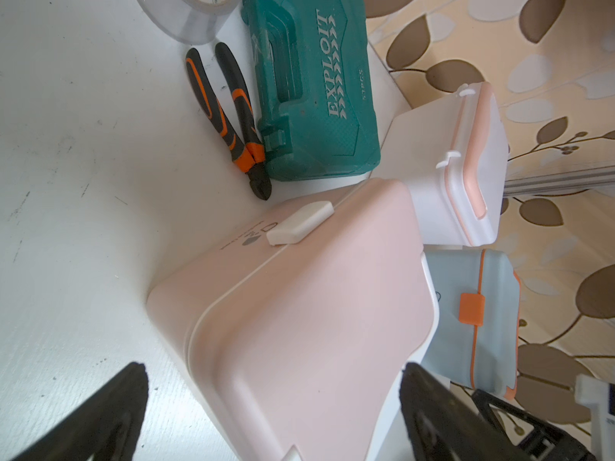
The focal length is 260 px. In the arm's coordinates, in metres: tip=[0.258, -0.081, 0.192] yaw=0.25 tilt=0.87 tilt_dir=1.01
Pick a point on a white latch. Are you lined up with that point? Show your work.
White latch: at (299, 221)
Going straight down, the gripper lands at: (236, 354)
Gap right in the picture ≈ 0.060 m
Gap up in the picture ≈ 0.062 m
Picture right, in the arm's axes = (cos(yaw), sin(yaw)) = (cos(0.25), sin(0.25)) = (0.969, 0.247)
Picture up, in the arm's axes = (-sin(yaw), cos(yaw)) = (-0.247, 0.969)
Move = gap right * picture right + gap up * picture up = 0.060 * (0.969, 0.247) + 0.062 * (-0.247, 0.969) = (0.043, 0.075) m
Goal = tip + move = (0.258, -0.081) + (0.043, 0.075) = (0.301, -0.006) m
Distance to move = sqrt(0.043^2 + 0.075^2) = 0.086 m
Lined up (within 0.02 m)? 0.086 >= 0.02, so no
